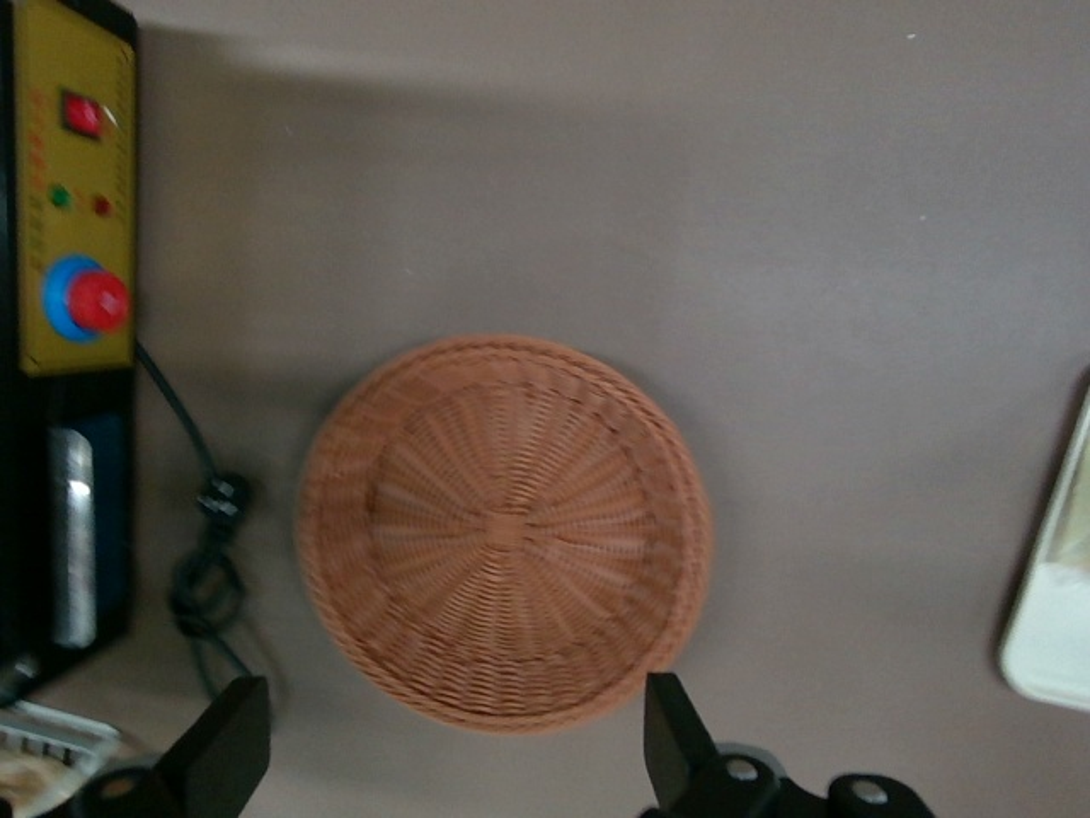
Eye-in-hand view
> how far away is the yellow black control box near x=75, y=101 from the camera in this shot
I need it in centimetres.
About 43 cm from the camera.
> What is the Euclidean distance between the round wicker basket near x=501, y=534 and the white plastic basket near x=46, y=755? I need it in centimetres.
Roughly 42 cm in a straight line.
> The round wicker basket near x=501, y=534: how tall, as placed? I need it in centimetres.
I'd say 5 cm.
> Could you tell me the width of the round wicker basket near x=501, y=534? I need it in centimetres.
Something like 29 cm.
